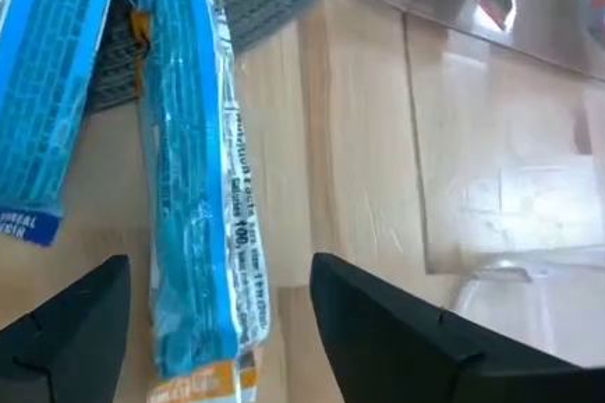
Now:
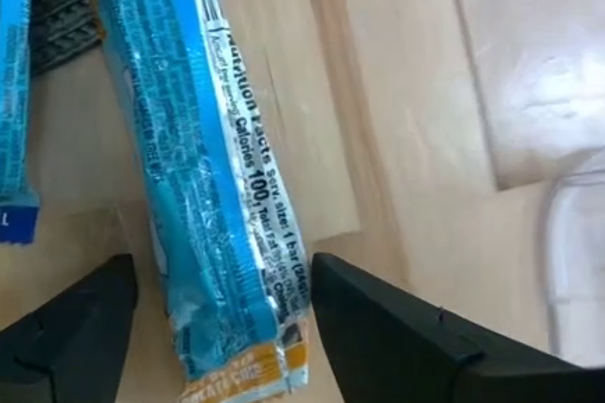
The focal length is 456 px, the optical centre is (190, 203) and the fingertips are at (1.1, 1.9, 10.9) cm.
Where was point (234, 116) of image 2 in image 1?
[232, 176]
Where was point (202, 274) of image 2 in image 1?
[187, 293]
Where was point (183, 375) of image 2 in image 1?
[156, 375]
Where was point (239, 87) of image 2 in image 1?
[238, 154]
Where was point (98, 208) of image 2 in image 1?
[109, 228]
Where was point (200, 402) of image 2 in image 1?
[164, 401]
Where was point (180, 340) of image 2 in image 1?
[159, 346]
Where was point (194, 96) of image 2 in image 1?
[205, 155]
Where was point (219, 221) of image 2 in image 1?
[206, 253]
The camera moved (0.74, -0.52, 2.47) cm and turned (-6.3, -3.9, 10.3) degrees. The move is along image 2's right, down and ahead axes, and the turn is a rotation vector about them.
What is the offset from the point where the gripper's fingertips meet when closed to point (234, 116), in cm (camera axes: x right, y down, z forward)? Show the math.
In image 1: (232, 176)
Lens distortion: small
Corrected for the turn = (232, 176) rotated by (6.3, 3.9, -10.3) degrees = (254, 115)
Shift in x = 254 − 234 = 20 px
Pixels from centre = 254 − 190 = 64 px
Depth = (focal length × move right − pixels from centre × move ahead) / shift = (456 × 0.74 − 64 × 2.47) / 20 = (337.44 − 158.08) / 20 = 179.36 / 20 = 9.0 cm
Right of the camera = (x − centre x) × depth / focal length = (234 − 190) × 9.0 / 456 = 0.9 cm
Down from the camera = (y − centre y) × depth / focal length = (116 − 203) × 9.0 / 456 = -1.7 cm
From the fingertips = (right, down, depth) − fingertips = (0.9, -1.7, 9.0) − (1.1, 1.9, 10.9) = (-0.2, -3.6, -1.9) cm
Is that point where the fingertips would close? no
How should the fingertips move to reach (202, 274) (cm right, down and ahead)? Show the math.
In image 1: (187, 293)
Lens distortion: small
Corrected for the turn = (187, 293) rotated by (6.3, 3.9, -10.3) degrees = (229, 239)
Shift in y = 239 − 274 = -35 px
Pixels from centre = 239 − 203 = 36 px
Depth = (focal length × move down − pixels from centre × move ahead) / shift = (456 × (-0.52) − 36 × 2.47) / (-35) = (-237.12 − 88.92) / (-35) = -326.04 / (-35) = 9.3 cm
Right of the camera = (x − centre x) × depth / focal length = (202 − 190) × 9.3 / 456 = 0.2 cm
Down from the camera = (y − centre y) × depth / focal length = (274 − 203) × 9.3 / 456 = 1.4 cm
From the fingertips = (right, down, depth) − fingertips = (0.2, 1.4, 9.3) − (1.1, 1.9, 10.9) = (-0.9, -0.5, -1.6) cm
Is that point where the fingertips would close? yes
